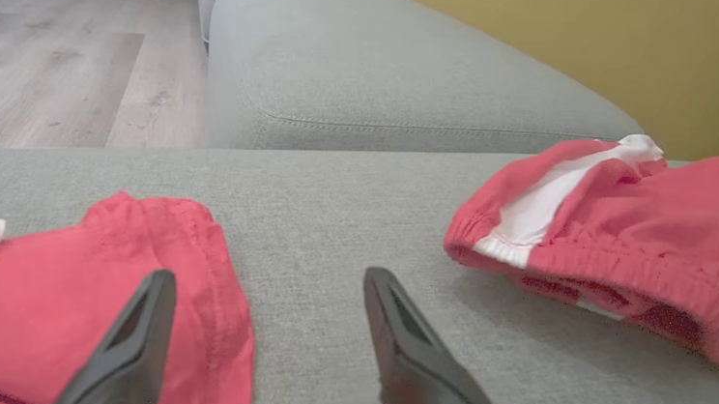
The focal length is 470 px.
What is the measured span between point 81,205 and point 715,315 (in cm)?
28.0

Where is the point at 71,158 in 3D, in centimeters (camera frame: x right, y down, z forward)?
(-18.6, -3.0, 28.3)

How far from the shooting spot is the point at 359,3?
1.028 metres

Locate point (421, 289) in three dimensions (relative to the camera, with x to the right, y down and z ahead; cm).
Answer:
(2.7, 3.9, 21.6)

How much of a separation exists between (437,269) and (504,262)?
3.2 cm

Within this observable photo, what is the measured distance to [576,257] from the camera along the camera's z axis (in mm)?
199

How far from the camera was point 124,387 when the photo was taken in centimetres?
7.1

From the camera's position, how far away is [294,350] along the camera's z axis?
0.170 m

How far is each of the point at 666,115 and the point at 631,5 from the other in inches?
7.52

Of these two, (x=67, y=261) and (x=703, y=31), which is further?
(x=703, y=31)

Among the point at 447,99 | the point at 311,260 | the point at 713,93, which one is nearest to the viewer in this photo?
the point at 311,260

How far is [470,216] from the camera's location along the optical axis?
0.215 m

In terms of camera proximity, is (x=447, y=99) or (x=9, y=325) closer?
(x=9, y=325)

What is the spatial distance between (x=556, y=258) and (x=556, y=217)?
2.1cm

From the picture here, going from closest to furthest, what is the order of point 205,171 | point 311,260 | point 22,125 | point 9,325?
point 9,325 → point 311,260 → point 205,171 → point 22,125

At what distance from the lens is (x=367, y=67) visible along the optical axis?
2.063 feet

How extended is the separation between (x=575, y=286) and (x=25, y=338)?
0.213 meters

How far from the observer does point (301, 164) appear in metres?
0.329

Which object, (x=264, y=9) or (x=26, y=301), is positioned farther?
(x=264, y=9)

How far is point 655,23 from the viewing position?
775mm

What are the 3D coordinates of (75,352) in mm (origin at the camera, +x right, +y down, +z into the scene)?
(-87, 46, 130)

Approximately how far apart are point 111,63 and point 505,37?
1.284m

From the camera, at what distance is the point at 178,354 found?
12.8cm
